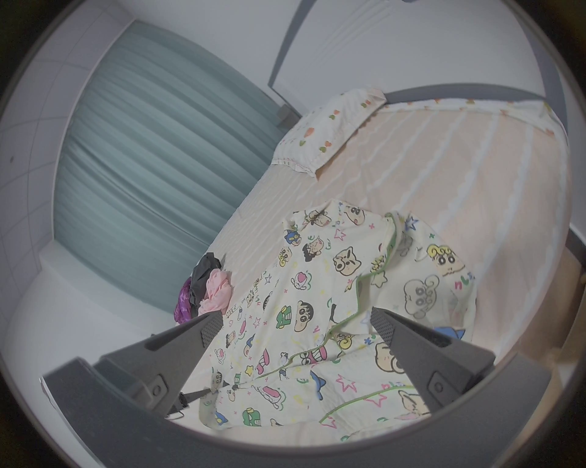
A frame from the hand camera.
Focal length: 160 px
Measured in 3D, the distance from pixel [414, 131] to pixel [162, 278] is 266 cm.
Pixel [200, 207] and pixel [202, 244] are 45 cm apart.
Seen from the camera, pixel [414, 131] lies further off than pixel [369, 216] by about 4 cm.
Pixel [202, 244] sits 169 cm from the camera.
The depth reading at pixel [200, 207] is 151 cm.
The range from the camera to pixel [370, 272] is 17 cm.
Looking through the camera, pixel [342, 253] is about 25 cm away.
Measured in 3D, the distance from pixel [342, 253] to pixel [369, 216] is 7 cm.
